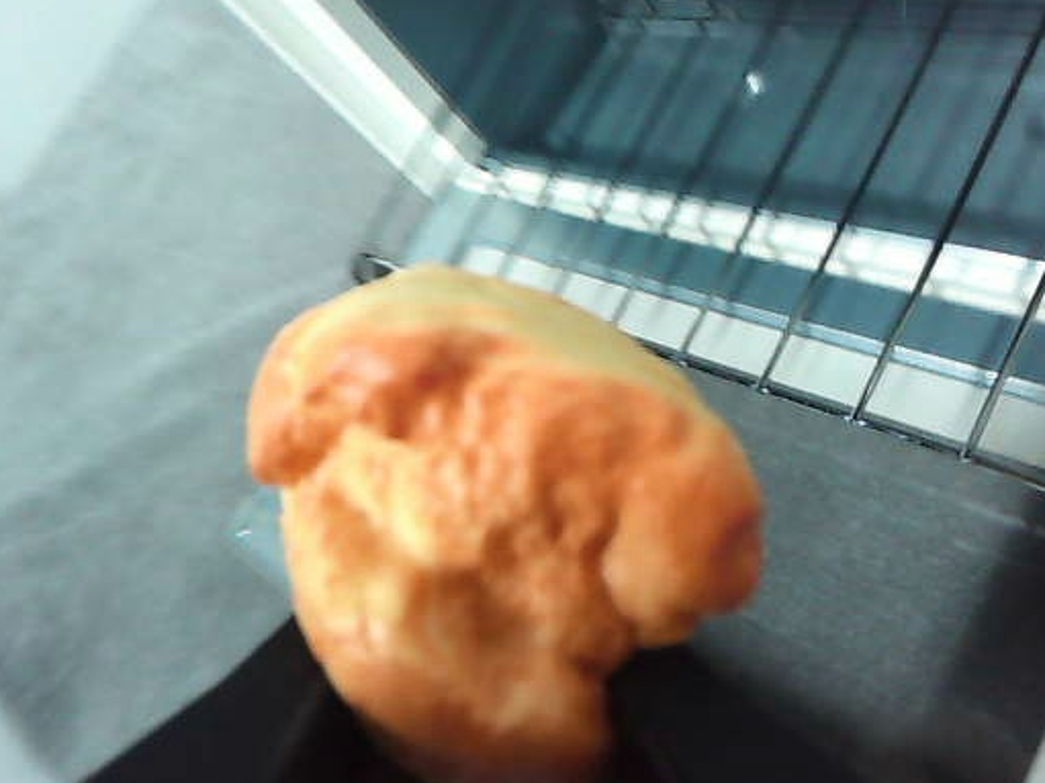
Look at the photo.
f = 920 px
### Can you tell whether the bread is broader than 0.031 meters?
Yep

### For this image, determine the depth of the bread. Answer in a sentence.
The bread sits about 0.078 meters away.

